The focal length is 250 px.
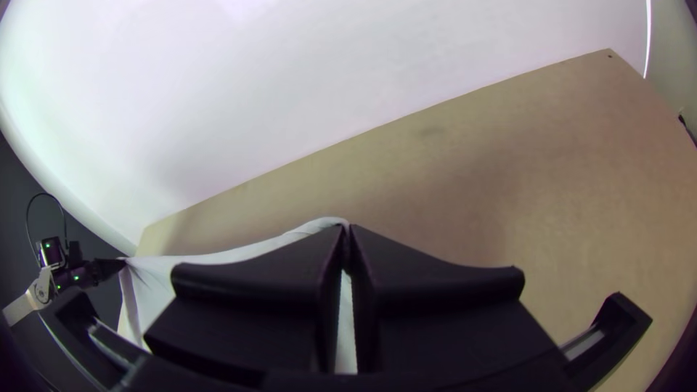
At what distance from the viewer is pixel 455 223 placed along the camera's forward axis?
0.18 meters

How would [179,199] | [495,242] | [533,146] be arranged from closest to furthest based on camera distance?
[495,242]
[533,146]
[179,199]

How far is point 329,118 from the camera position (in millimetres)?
311

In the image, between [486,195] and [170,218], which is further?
[170,218]

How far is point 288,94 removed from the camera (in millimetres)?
289

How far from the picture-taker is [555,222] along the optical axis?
0.13 meters

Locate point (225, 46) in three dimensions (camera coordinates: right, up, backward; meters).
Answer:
(-0.141, 0.138, -0.240)

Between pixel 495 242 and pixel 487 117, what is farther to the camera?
pixel 487 117

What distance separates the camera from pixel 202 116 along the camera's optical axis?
0.31 m

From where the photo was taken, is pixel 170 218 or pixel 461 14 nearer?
pixel 461 14

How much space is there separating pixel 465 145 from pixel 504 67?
0.404 ft

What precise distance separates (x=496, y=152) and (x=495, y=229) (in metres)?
0.07

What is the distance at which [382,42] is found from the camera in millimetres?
238

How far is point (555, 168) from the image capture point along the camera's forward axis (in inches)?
6.01

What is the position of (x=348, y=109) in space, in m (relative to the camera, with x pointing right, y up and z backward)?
(0.001, 0.068, -0.300)

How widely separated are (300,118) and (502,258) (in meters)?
0.27

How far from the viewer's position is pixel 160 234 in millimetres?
488

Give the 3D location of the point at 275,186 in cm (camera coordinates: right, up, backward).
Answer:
(-9.9, -2.9, -33.6)

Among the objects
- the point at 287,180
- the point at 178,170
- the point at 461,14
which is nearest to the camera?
the point at 461,14

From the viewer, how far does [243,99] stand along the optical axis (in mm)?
295

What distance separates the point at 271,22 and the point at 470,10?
0.21 meters

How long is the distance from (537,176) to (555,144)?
0.04m

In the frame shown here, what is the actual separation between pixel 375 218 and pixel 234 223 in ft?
0.74
